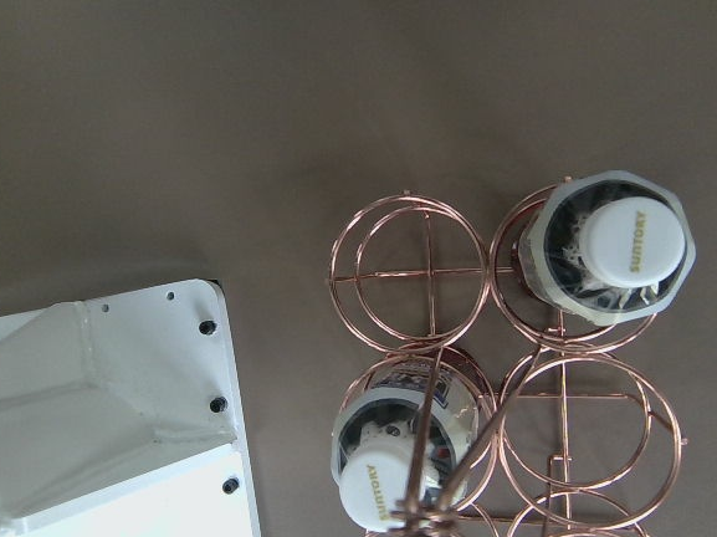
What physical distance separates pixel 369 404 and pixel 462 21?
0.299m

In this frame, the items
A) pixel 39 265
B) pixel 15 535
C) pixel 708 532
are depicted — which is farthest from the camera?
pixel 39 265

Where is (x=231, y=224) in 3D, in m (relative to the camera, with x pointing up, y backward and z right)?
(0.035, -0.460, -0.101)

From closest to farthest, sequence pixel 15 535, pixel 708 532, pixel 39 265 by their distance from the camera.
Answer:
pixel 15 535 → pixel 708 532 → pixel 39 265

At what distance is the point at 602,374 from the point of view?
0.395 meters

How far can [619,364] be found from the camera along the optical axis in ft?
1.264

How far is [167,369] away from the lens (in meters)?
0.451

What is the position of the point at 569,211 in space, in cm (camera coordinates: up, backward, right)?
(2.2, -22.9, 8.4)

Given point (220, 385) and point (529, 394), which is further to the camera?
point (220, 385)

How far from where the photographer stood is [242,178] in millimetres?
459

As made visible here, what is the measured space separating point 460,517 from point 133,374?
27.0 cm

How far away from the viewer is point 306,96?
44.9 centimetres

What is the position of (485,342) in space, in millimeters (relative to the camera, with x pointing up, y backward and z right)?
(-53, -413, 90)

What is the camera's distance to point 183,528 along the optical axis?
0.444 meters

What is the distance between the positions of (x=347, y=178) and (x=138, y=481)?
0.827 ft

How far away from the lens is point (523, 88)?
413mm

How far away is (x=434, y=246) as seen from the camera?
16.66 inches

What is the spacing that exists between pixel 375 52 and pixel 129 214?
24.0 centimetres

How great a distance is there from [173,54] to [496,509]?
43.2 centimetres

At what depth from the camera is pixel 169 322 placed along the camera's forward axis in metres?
0.453

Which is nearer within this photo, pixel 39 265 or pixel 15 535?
pixel 15 535

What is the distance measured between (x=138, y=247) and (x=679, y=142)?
0.414 metres

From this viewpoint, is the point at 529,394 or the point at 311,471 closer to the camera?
the point at 529,394
